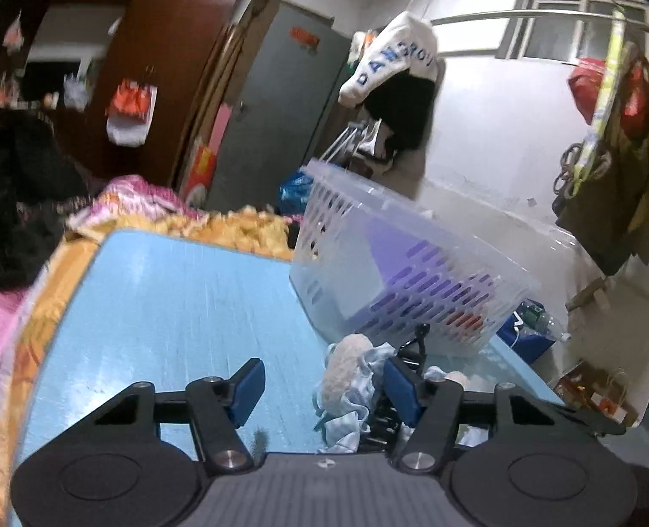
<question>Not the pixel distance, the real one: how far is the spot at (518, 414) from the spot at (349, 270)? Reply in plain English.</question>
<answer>Measured point to point, the spot at (518, 414) and the spot at (349, 270) are 186 millimetres apart.</answer>
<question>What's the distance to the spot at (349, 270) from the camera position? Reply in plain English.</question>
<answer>The distance between the lens and the spot at (349, 270) is 255 millimetres.</answer>
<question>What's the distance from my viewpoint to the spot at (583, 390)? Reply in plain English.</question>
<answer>Relative to the camera, the spot at (583, 390) sits at a depth of 579 millimetres.</answer>
